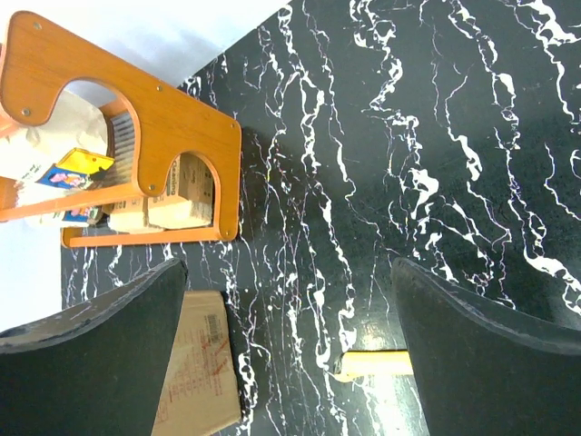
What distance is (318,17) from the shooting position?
1.691 ft

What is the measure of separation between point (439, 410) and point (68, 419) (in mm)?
96

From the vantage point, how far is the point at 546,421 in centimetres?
6.4

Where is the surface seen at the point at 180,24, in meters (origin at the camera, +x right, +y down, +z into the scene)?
(-0.181, -0.313, 0.561)

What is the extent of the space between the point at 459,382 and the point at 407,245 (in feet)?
1.06

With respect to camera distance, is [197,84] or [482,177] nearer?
[482,177]

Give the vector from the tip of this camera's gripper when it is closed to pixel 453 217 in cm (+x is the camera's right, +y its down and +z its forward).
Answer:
(17.2, -2.4, 23.0)

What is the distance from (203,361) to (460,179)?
388 mm

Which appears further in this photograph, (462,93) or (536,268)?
(462,93)

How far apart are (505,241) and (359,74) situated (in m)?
0.27

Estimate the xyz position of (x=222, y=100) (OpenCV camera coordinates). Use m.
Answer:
(-0.121, -0.207, 0.605)

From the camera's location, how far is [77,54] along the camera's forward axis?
361 millimetres

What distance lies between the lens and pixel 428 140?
1.328ft

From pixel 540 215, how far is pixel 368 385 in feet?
0.83

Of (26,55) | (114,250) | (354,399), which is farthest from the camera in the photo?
(114,250)

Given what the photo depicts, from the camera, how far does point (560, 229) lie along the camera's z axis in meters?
0.33

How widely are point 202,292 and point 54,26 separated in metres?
0.35

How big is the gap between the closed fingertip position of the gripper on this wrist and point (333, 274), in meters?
0.31

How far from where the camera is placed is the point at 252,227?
0.53 m

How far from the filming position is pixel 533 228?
0.34 meters

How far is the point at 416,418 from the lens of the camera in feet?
1.22

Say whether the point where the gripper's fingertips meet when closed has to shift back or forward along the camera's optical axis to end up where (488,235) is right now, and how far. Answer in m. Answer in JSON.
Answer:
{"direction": "forward", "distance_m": 0.209}

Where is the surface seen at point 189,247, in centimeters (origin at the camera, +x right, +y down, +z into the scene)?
(-17.7, 4.3, 60.2)

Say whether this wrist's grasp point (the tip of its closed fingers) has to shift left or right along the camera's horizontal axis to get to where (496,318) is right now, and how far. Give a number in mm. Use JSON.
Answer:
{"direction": "right", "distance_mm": 50}

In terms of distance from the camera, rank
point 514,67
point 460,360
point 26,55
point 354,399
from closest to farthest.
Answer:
1. point 460,360
2. point 26,55
3. point 514,67
4. point 354,399

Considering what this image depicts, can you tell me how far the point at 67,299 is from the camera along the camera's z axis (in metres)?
0.81

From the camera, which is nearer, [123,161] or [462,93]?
[462,93]
